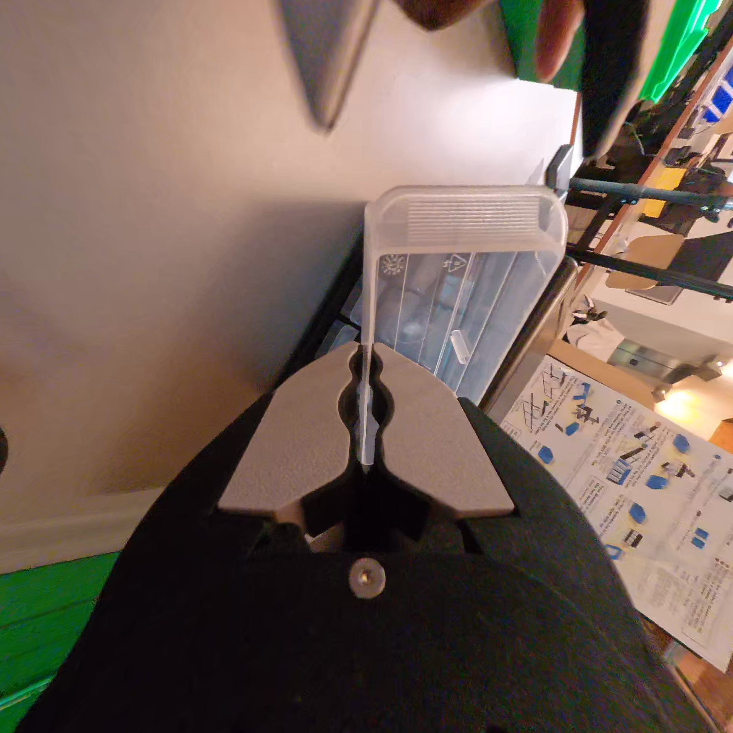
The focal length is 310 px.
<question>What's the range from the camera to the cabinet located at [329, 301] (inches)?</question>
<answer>The camera is 14.3 in from the cabinet located at [329, 301].</answer>
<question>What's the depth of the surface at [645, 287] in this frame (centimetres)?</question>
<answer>The camera is 158.9 cm from the surface at [645, 287].</answer>
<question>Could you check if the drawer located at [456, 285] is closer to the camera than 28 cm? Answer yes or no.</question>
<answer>Yes</answer>
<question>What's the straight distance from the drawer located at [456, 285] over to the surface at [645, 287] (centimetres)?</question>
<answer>Around 204.7 cm.</answer>
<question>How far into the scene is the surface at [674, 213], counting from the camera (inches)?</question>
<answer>Looks like 91.0 in.</answer>
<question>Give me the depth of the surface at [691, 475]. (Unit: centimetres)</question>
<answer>Estimated at 48.2 cm.</answer>
